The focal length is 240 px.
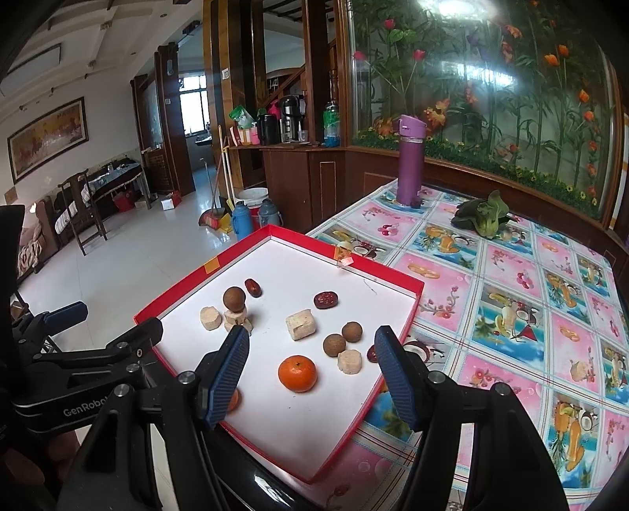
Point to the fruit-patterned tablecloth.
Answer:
(531, 314)

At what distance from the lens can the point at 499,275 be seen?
0.322 meters

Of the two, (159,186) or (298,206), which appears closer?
(298,206)

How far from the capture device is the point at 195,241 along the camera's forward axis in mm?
2008

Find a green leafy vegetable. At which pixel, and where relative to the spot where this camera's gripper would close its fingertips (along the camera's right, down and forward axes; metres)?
(481, 214), offset (0.343, -0.141, 0.265)

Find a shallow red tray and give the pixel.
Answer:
(409, 314)

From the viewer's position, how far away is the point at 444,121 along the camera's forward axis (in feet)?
3.287

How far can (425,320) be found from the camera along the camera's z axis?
270 mm

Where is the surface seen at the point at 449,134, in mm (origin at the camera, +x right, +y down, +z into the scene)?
(782, -750, 1066)

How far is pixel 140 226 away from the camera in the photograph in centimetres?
244.3

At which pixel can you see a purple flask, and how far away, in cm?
(410, 159), 49.7 cm

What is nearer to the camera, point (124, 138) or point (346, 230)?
point (346, 230)

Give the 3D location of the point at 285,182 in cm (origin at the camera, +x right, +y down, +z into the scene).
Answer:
(-18.4, -59.4, 165.0)

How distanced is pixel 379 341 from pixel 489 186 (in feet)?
4.406

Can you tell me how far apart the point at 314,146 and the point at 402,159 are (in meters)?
1.103

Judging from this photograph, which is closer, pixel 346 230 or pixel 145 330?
pixel 145 330

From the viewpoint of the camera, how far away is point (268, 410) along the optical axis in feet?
0.609

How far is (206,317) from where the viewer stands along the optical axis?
0.830ft

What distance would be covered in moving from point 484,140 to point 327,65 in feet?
3.758

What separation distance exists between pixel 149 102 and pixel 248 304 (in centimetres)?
463.5

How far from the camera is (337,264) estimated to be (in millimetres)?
349
